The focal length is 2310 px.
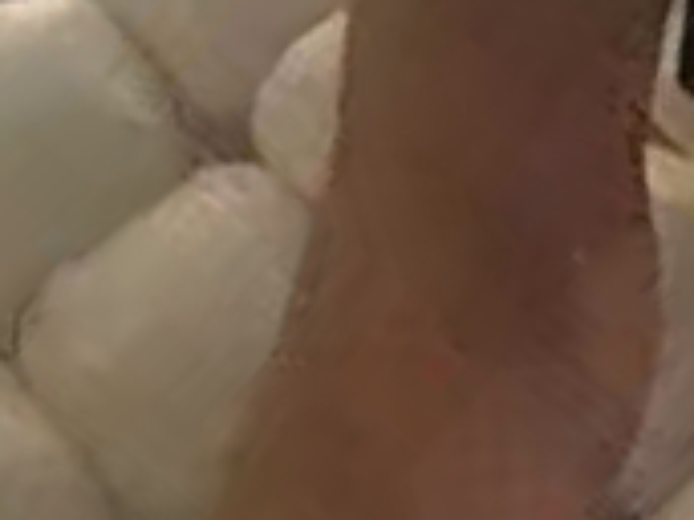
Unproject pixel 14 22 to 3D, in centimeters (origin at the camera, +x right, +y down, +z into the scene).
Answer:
(-8.3, -6.0, 59.6)

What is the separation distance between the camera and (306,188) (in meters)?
0.575

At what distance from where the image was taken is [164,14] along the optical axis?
0.586 meters

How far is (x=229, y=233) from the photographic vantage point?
0.568m

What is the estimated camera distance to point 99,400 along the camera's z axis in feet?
1.774

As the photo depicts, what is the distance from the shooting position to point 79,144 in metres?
0.577

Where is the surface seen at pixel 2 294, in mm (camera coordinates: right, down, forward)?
(-82, 8, 569)

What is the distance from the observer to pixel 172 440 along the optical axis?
546 millimetres

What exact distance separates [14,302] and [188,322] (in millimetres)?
48

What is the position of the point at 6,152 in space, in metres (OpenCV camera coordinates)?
(-0.081, -0.026, 0.573)

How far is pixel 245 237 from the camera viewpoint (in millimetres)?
566

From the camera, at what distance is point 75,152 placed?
576mm

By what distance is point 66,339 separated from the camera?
0.563 m
